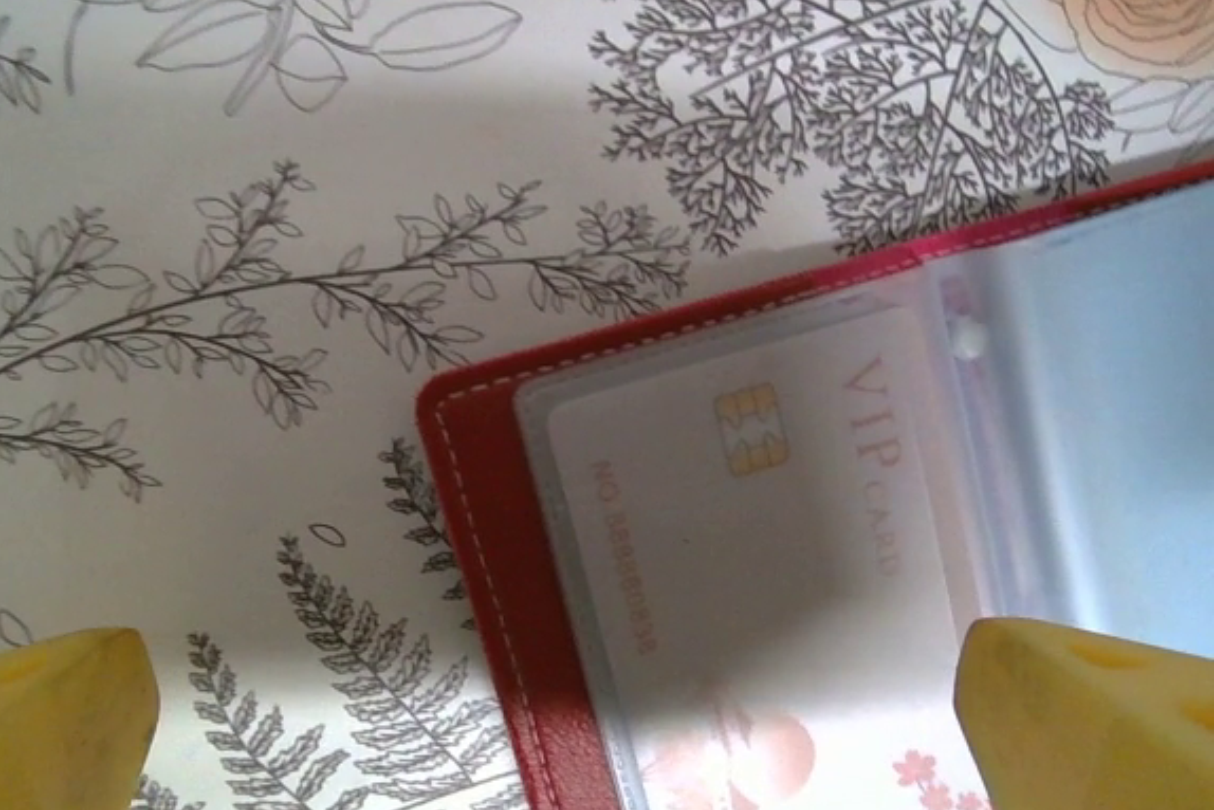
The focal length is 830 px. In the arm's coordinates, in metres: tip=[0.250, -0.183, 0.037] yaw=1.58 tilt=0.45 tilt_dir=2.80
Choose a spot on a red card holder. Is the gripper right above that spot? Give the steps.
Red card holder: at (468, 419)
Spot straight below the gripper: (536, 607)
Error right in the image: about -0.009 m
Error up in the image: about 0.025 m
Image right, in the arm's axes = (cos(yaw), sin(yaw)) = (cos(1.58), sin(1.58)) = (-0.009, 1.000)
Image up, in the arm's axes = (-sin(yaw), cos(yaw)) = (-1.000, -0.009)
Move = error right * image right + error up * image up = -0.009 * (-0.009, 1.000) + 0.025 * (-1.000, -0.009) = (-0.025, -0.009) m
Target = tip + move = (0.250, -0.183) + (-0.025, -0.009) = (0.225, -0.192) m
Distance to move = sqrt((-0.025)^2 + (-0.009)^2) = 0.027 m
Lined up (within 0.02 m)? 0.027 >= 0.02, so no
